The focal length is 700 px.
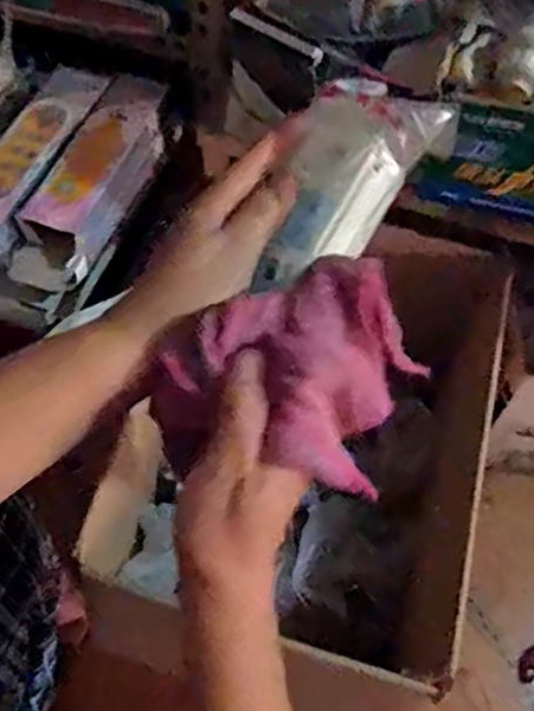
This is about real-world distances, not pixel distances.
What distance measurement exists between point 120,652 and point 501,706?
15.78 inches

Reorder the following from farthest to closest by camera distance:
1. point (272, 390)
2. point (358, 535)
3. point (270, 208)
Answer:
point (358, 535)
point (270, 208)
point (272, 390)

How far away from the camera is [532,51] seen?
1.861 feet

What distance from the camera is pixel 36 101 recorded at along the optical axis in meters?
0.70

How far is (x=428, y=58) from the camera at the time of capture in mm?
648

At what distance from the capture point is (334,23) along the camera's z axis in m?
0.62

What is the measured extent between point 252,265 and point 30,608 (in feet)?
0.82

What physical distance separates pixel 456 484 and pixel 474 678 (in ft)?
0.77

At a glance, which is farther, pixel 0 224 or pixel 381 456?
pixel 381 456

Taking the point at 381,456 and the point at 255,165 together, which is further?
the point at 381,456

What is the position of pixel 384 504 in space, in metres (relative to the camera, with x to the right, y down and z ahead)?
(0.117, 0.148, 0.689)

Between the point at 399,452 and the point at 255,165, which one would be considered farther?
the point at 399,452

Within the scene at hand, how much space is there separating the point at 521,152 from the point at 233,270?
0.34 metres

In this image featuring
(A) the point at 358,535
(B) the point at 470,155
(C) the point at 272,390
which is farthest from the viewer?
(A) the point at 358,535

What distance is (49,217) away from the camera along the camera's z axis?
618 mm

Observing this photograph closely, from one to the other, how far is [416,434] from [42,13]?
548 millimetres

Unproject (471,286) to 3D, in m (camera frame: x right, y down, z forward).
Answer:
(0.203, -0.068, 0.696)

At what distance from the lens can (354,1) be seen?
24.37 inches

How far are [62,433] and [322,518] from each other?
0.41 meters

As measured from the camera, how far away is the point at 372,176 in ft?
1.18

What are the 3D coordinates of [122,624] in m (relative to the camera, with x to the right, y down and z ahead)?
(-0.144, 0.269, 0.692)

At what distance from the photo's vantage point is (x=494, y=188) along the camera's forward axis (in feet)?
1.98

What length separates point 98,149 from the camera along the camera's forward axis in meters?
0.66
